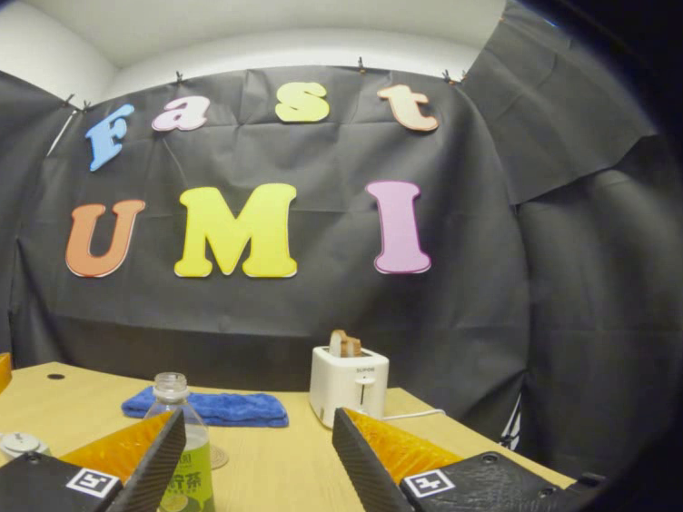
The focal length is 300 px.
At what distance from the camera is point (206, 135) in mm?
940

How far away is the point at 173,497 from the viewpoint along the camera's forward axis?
0.130 metres

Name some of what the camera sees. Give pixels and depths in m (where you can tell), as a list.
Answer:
- bottle [183, 465]
- small round coaster [218, 456]: 0.319 m
- teapot [22, 444]

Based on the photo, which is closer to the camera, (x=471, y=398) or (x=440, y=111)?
(x=471, y=398)

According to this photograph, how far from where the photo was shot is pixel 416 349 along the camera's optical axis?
29.71 inches

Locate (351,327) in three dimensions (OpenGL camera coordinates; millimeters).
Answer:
(33, -213, -758)

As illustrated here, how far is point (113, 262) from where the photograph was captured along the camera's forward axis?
752 mm

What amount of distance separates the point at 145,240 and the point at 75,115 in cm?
133.5

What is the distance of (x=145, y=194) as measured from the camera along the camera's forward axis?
844 millimetres

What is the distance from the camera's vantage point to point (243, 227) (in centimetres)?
82.0

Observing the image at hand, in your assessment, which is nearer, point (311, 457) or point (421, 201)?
point (311, 457)

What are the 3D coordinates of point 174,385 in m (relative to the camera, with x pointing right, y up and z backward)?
(-0.129, -0.118, -0.182)

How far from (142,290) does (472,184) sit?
1151mm

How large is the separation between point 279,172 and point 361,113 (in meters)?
0.455

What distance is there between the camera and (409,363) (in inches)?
29.37

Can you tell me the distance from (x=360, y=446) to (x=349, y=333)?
2.215ft

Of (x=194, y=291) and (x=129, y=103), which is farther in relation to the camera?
(x=129, y=103)

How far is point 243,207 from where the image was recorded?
842mm
